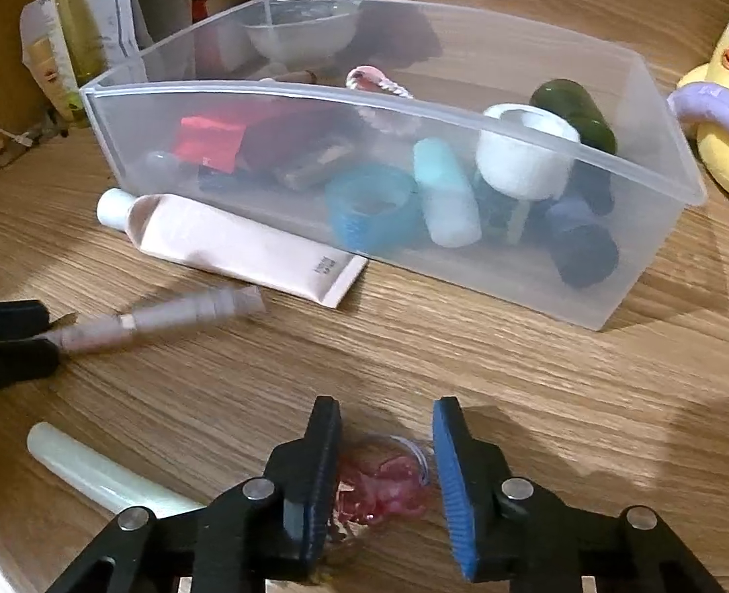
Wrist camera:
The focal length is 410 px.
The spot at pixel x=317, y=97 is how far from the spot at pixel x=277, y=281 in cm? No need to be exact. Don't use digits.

seven centimetres

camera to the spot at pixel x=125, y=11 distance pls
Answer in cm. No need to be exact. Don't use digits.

twenty-two centimetres

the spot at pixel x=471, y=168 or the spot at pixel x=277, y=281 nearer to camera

the spot at pixel x=471, y=168

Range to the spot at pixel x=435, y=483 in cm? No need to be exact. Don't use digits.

twelve centimetres

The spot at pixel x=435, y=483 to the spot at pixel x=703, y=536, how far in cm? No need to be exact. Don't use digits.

ten centimetres

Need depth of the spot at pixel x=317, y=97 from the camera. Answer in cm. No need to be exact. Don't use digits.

twelve centimetres

